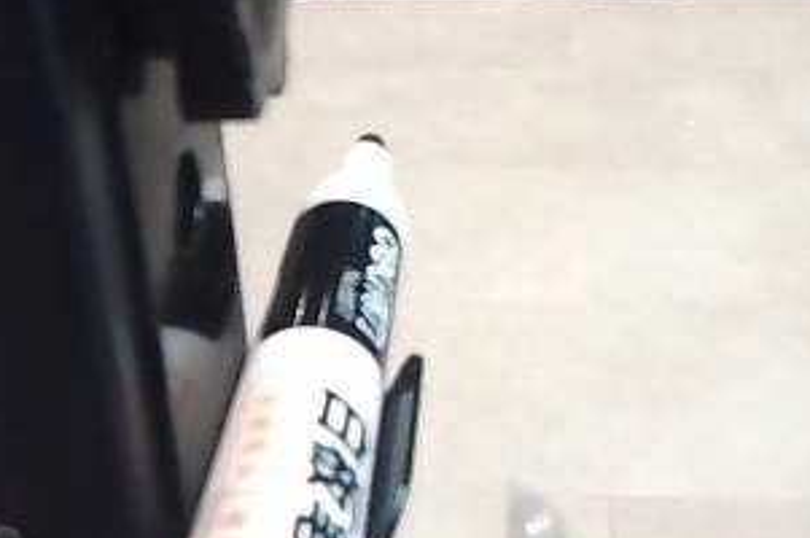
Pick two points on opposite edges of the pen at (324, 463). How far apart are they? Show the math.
Actual size ~ 1.8 cm
Edge pixels: (223, 430), (407, 490)
Apparent size = sqrt((407 - 223)**2 + (490 - 430)**2) = 194 px
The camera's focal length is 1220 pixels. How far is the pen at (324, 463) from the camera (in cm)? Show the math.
Depth = focal length * actual size / apparent size = 1220 * 1.8 / 194 = 11.3 cm
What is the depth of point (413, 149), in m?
1.726
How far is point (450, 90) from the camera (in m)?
1.869
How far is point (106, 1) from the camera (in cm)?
8.5
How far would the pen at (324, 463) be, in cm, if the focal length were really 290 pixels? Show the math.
Depth = focal length * actual size / apparent size = 290 * 1.8 / 194 = 2.7 cm
